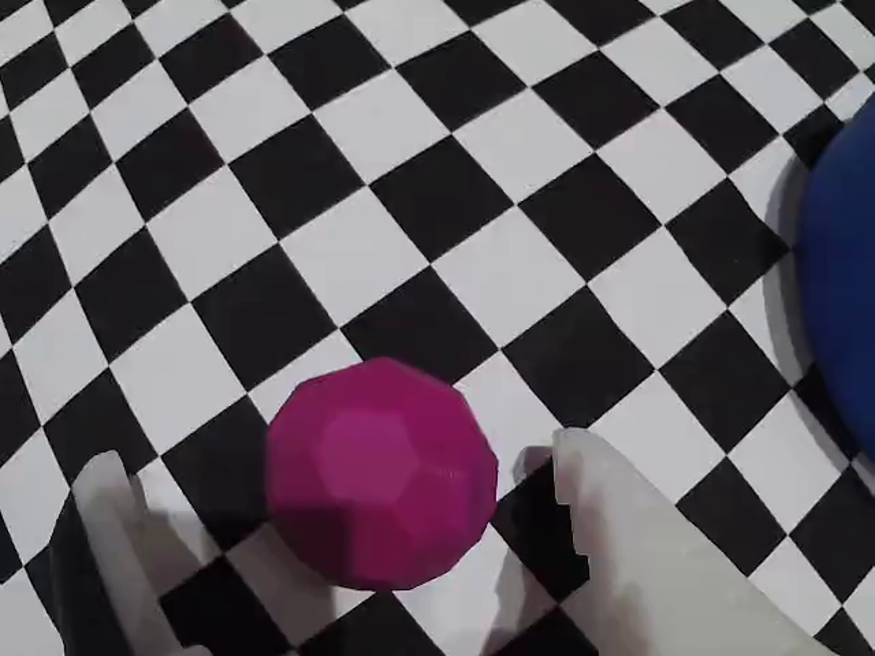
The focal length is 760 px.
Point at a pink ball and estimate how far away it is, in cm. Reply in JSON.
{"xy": [384, 470], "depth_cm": 9.2}
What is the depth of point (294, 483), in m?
0.094
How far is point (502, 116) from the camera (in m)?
0.147
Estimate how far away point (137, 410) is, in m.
0.121
